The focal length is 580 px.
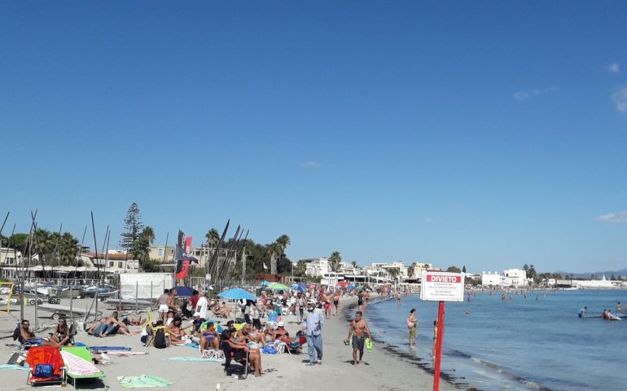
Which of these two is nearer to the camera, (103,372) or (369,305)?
(103,372)

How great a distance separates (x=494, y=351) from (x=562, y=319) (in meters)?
35.6

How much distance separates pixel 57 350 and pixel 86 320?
12.7 metres

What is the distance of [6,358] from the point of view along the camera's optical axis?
13625 millimetres

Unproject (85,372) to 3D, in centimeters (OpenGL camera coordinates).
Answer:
(-422, -327, -1068)

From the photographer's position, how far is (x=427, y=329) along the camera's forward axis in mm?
36562

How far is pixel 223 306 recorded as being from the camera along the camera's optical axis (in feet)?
103

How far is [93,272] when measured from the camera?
71.3 metres

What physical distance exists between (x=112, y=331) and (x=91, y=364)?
863cm

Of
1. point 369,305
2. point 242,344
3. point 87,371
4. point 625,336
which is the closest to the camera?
point 87,371

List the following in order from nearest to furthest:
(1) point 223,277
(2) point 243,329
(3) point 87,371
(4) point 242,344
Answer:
(3) point 87,371, (4) point 242,344, (2) point 243,329, (1) point 223,277

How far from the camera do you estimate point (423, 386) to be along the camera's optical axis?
46.4 ft

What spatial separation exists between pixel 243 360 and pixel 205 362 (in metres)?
2.01

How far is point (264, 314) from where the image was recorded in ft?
105

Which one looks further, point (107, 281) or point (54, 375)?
point (107, 281)

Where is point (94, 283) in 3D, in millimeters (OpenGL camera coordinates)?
(-21915, -8742, -57719)

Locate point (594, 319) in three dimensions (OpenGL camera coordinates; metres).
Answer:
(28.92, -12.80, -59.59)

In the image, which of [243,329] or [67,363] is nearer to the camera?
[67,363]

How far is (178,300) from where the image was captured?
32.8 metres

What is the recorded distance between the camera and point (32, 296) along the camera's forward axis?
37.5 metres

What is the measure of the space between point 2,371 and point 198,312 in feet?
35.5

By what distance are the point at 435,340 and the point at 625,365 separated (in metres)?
9.60

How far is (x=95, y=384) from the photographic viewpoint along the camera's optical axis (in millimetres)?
11094
